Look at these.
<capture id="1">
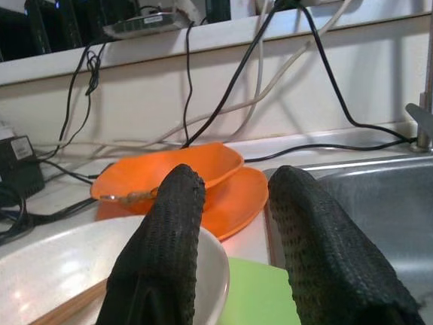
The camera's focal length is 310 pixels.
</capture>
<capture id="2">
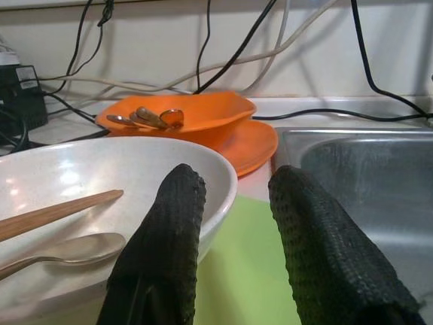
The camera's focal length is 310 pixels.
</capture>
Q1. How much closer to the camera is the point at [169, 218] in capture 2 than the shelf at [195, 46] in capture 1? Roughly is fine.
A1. 42 centimetres

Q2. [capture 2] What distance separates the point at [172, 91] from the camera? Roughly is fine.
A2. 54 centimetres

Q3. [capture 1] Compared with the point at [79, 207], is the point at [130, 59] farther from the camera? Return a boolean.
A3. true

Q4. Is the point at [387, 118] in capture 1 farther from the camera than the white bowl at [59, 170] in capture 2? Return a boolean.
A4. true

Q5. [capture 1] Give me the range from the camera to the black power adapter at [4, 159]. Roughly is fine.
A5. 52 centimetres

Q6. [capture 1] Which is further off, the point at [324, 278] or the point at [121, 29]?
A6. the point at [121, 29]

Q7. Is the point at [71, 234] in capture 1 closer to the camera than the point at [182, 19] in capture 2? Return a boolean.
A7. true

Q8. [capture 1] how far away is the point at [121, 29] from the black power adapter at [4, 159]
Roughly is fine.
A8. 31 centimetres

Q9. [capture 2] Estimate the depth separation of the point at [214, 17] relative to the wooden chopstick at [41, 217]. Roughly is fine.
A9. 32 centimetres

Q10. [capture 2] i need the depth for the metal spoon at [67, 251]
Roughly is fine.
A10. 18 centimetres

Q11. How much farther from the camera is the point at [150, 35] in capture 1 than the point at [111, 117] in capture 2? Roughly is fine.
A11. 23 centimetres

